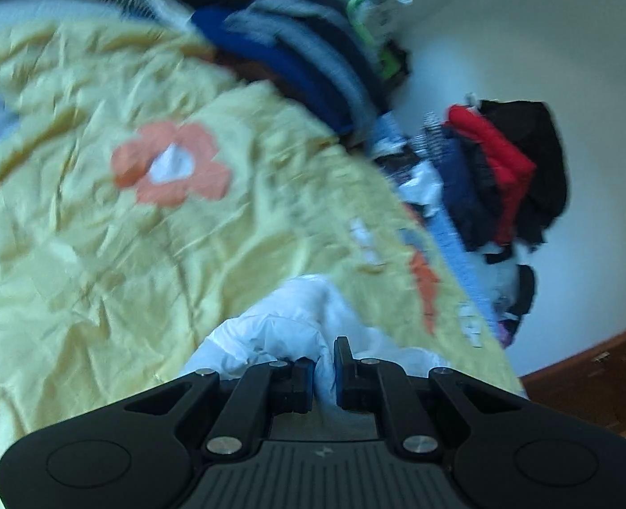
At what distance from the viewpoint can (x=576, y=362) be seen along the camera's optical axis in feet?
5.305

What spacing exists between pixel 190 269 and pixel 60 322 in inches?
3.60

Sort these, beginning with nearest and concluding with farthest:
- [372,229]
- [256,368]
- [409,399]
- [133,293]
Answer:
[409,399]
[256,368]
[133,293]
[372,229]

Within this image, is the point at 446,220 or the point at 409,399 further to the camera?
the point at 446,220

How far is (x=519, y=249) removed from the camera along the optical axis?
152.3 cm

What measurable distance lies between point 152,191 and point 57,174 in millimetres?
71

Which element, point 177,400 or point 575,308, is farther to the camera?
point 575,308

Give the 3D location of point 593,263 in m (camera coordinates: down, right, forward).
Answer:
(0.041, 1.744, 1.534)

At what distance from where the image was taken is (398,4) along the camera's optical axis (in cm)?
145.7

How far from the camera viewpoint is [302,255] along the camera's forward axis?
283 mm

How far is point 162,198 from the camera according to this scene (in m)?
0.203

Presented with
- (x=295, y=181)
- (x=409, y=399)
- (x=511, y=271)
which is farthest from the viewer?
(x=511, y=271)

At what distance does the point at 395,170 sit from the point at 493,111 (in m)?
1.238

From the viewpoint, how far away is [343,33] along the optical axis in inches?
14.85

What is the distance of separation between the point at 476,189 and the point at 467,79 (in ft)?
3.795

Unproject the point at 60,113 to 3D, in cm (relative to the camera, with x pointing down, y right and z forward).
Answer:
(-10.8, -19.1, 18.0)

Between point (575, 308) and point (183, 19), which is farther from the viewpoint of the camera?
point (575, 308)

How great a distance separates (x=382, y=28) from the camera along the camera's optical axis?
5.112ft

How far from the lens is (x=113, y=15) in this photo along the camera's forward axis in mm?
251

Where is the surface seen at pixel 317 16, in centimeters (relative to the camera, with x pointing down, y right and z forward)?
(-31.4, 0.4, 35.9)

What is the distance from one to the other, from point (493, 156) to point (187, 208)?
58.18 inches

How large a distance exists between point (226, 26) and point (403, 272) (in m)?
0.418

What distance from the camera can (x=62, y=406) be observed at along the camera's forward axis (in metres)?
0.110
